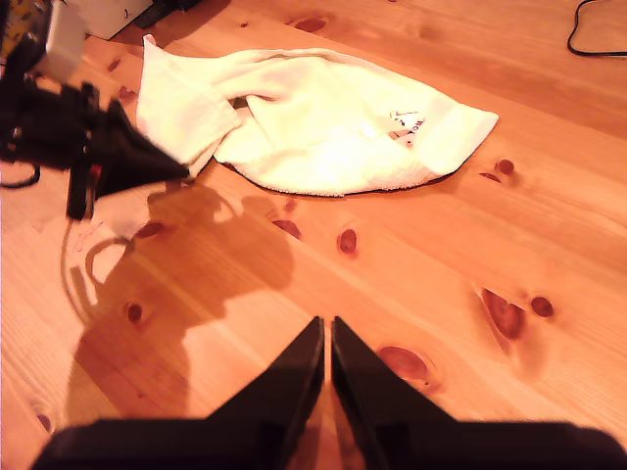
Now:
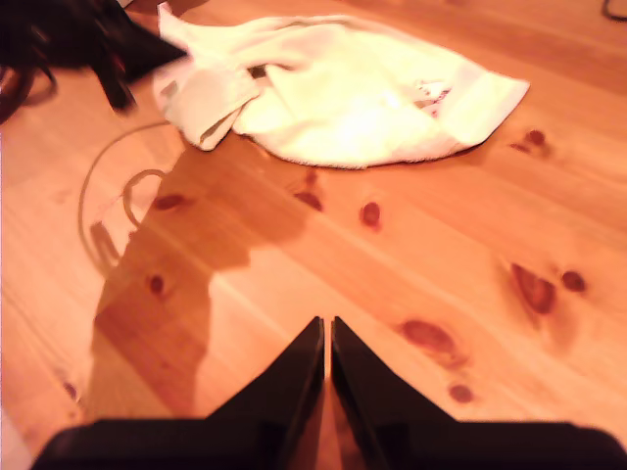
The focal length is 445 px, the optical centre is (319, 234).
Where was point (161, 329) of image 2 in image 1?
[138, 358]
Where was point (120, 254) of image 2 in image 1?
[99, 282]
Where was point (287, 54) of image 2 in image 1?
[268, 86]
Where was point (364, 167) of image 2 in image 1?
[342, 195]
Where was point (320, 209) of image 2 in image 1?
[299, 236]
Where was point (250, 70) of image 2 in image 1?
[231, 100]
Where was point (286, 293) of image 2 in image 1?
[264, 320]
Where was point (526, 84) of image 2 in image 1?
[496, 116]
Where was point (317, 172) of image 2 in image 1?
[296, 200]
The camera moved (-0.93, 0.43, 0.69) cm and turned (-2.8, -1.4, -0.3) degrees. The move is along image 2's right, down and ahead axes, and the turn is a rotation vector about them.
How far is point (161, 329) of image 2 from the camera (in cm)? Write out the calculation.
In image 1: (138, 358)
Lens distortion: small
Corrected for the turn = (138, 358) rotated by (2.8, 1.4, 0.3) degrees = (152, 333)
Parallax in x = 152 - 161 = -9 px, too small to triangulate
Depth: about 35.0 cm
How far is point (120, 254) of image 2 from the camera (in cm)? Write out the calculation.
In image 1: (99, 282)
Lens distortion: small
Corrected for the turn = (99, 282) rotated by (2.8, 1.4, 0.3) degrees = (113, 259)
Parallax in x = 113 - 120 = -7 px, too small to triangulate
Depth: about 39.6 cm
